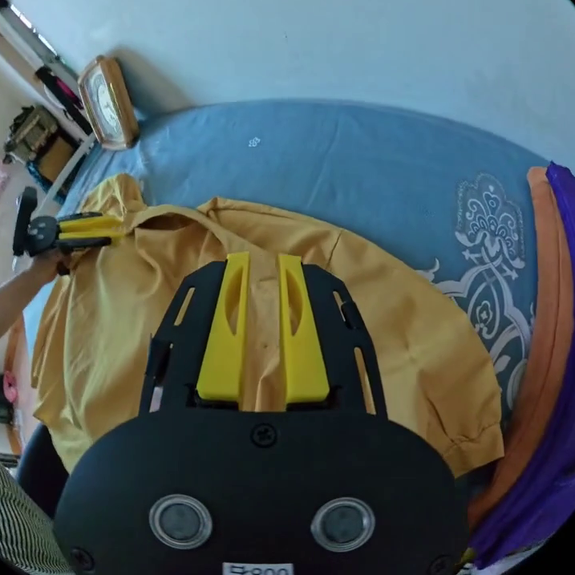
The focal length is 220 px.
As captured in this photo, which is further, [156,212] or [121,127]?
[121,127]

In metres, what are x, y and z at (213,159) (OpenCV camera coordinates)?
(-0.150, -0.265, 0.402)

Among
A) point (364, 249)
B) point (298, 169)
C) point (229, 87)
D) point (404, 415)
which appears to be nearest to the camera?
point (404, 415)

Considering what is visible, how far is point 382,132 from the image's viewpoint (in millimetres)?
309

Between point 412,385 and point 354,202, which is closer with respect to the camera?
point 412,385

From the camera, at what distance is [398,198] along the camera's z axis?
0.275m

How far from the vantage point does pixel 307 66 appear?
0.313 meters

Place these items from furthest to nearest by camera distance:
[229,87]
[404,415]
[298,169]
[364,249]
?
[229,87] → [298,169] → [364,249] → [404,415]

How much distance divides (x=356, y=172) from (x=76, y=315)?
665 millimetres

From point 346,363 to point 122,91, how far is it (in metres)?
0.952

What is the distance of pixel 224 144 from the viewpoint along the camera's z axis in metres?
0.407

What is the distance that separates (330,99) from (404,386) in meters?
0.514

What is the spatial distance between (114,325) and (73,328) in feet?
0.647

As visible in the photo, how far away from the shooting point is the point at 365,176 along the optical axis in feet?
0.973

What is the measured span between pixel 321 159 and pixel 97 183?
872 millimetres

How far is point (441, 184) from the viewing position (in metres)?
0.262

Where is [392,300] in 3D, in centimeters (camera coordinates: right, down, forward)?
(11.1, 1.5, 22.6)

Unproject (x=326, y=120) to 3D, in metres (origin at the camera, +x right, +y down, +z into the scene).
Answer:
(0.082, -0.308, 0.347)

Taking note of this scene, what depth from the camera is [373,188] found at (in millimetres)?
288

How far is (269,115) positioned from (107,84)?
25.12 inches

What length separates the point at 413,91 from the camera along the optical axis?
0.275m

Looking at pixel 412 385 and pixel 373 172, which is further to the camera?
pixel 373 172

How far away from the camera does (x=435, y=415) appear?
18.3cm
